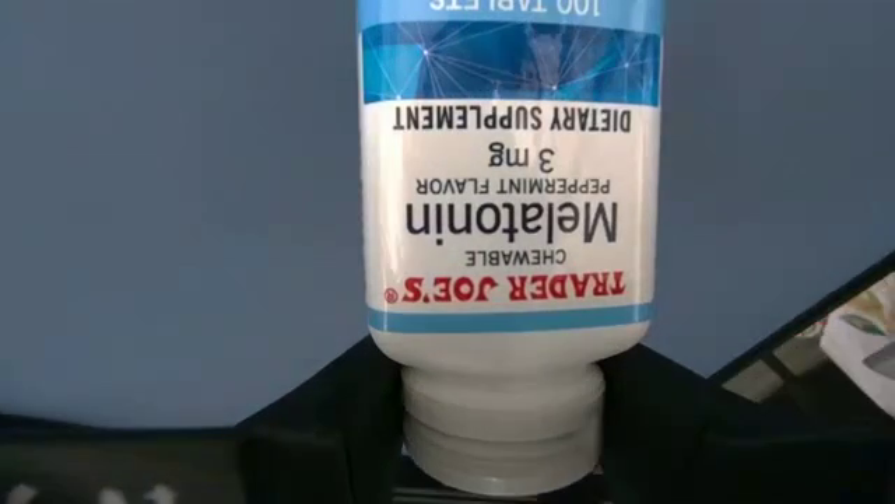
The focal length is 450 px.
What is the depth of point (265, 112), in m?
0.135
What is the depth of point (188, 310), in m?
0.186
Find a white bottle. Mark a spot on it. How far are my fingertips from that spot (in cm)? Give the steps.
Where the fingertips would meet: pixel (493, 335), depth ≈ 11.0 cm
White bottle: pixel (511, 84), depth ≈ 6.9 cm
Ahead = object depth - fingertip depth = 6.9 - 11.0 = -4.1 cm
Right of the fingertips ≈ -0.1 cm
Down from the fingertips ≈ -4.5 cm
Straight-line distance = sqrt(ahead^2 + right^2 + down^2) = sqrt((-4.1)^2 + (-0.1)^2 + (-4.5)^2) = 6.1 cm
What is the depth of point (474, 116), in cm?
7.0
